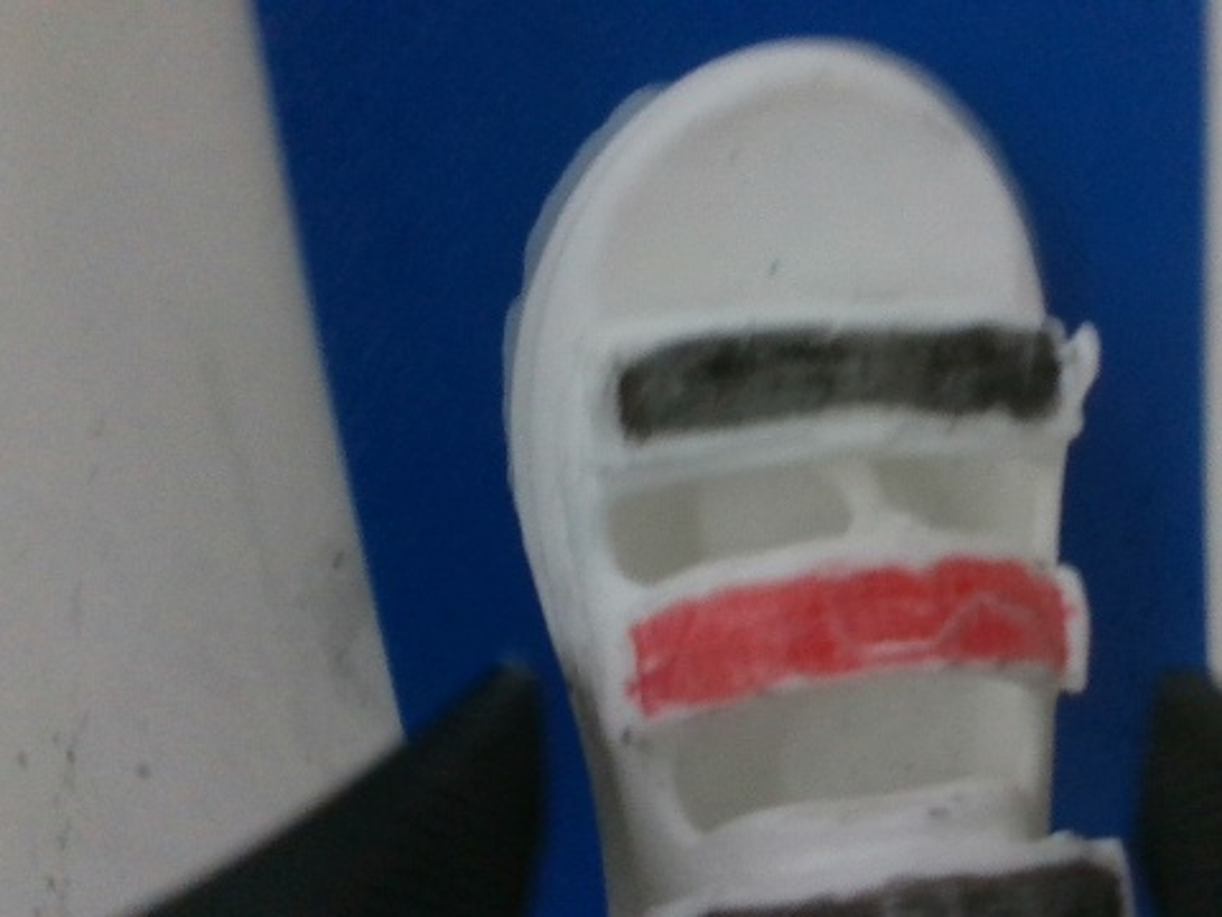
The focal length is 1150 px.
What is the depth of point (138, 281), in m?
0.12
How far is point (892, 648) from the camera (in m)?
0.10
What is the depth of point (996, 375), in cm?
11.1
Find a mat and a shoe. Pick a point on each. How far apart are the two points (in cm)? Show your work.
Mat: pixel (398, 306), depth ≈ 12.9 cm
Shoe: pixel (803, 255), depth ≈ 11.8 cm
Offset across the image ≈ 4.5 cm
Depth offset = 12.9 - 11.8 = 1.1 cm
Distance = √(offset across the image² + depth offset²) = √(4.5² + 1.1²) = 4.6 cm
